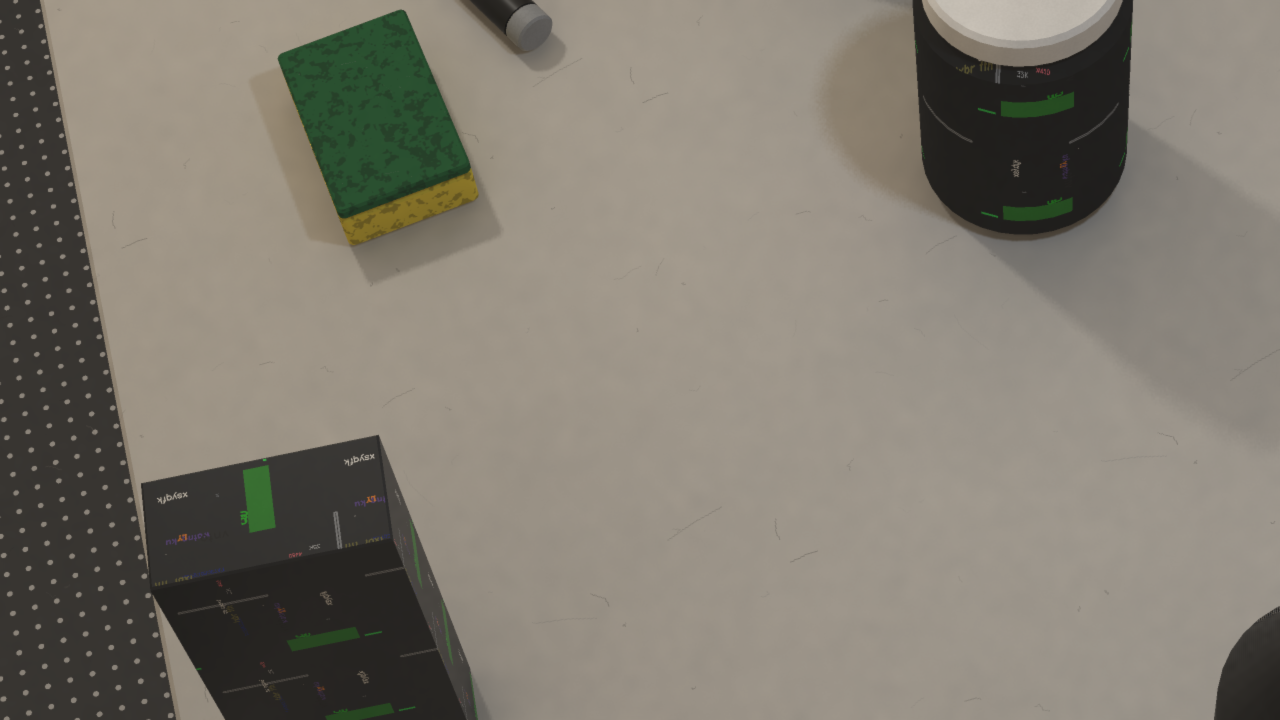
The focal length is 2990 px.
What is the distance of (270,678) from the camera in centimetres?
100.8

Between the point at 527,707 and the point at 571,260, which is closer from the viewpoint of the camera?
the point at 527,707

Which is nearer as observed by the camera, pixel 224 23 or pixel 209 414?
pixel 209 414

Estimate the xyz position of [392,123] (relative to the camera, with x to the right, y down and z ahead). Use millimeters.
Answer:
(-101, -96, 1216)

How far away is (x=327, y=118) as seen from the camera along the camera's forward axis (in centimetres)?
122.1

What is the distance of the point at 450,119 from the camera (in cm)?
121.4

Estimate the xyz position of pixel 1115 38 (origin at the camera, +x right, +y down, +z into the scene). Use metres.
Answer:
(0.175, -0.118, 1.097)

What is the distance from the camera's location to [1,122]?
2186 mm

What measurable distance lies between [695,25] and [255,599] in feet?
1.30

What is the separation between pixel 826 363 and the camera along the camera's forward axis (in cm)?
116.6

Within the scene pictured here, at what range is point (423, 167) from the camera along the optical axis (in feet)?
3.95

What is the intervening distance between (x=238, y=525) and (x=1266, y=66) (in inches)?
19.48

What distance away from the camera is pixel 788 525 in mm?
1132

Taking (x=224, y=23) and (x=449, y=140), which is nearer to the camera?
(x=449, y=140)

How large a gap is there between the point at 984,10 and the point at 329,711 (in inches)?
13.58

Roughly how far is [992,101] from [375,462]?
0.956ft

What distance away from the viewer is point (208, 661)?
990 millimetres
